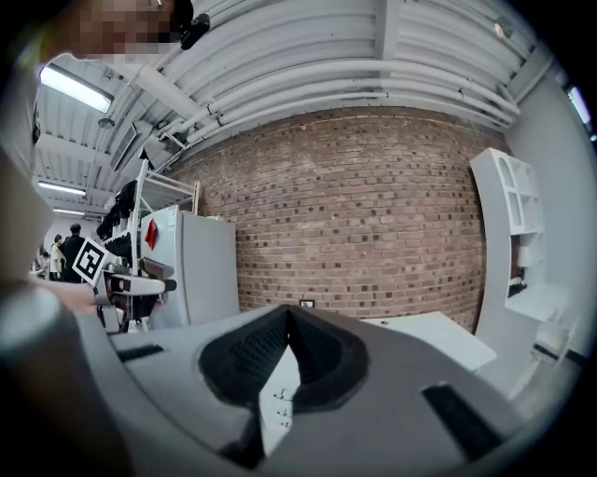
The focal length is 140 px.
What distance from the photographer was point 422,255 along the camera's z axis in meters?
0.801

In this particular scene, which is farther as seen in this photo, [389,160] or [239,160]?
[239,160]

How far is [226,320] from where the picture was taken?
8.1 centimetres

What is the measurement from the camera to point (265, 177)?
3.714 ft

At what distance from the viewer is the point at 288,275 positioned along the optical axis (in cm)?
104.5

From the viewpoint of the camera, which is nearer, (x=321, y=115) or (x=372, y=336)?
(x=372, y=336)

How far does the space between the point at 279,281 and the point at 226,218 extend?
0.742m

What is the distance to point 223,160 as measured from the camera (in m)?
1.273

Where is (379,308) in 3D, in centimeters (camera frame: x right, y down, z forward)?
(60.9, 51.4, 86.1)

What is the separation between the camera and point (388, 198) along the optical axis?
883 mm

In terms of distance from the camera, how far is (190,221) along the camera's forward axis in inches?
27.45

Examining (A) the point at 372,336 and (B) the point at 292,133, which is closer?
(A) the point at 372,336

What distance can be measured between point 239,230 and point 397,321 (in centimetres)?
140.0

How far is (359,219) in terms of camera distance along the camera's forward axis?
3.060ft

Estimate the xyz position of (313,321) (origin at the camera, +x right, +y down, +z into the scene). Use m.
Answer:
(0.013, 0.057, 0.086)

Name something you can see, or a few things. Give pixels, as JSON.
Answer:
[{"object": "table", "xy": [438, 338]}]

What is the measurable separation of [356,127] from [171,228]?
1510mm

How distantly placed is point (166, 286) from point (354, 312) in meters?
1.070
